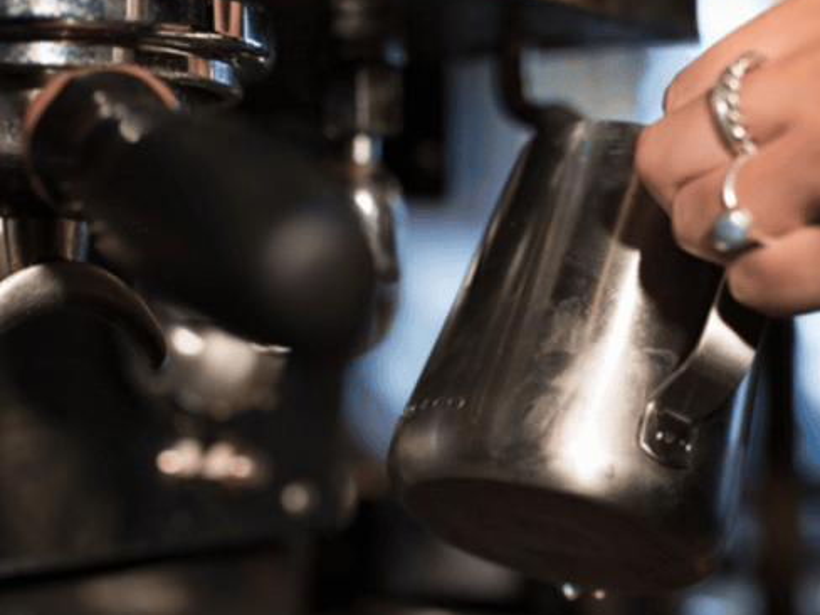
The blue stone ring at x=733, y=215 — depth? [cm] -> 45.1 centimeters from the camera.
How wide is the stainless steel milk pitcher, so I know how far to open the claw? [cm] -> roughly 8.0 centimeters
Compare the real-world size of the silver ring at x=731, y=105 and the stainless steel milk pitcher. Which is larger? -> the stainless steel milk pitcher
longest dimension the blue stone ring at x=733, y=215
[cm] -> About 2.2 centimeters.
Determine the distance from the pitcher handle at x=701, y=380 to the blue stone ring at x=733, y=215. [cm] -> About 4.8 centimeters apart.
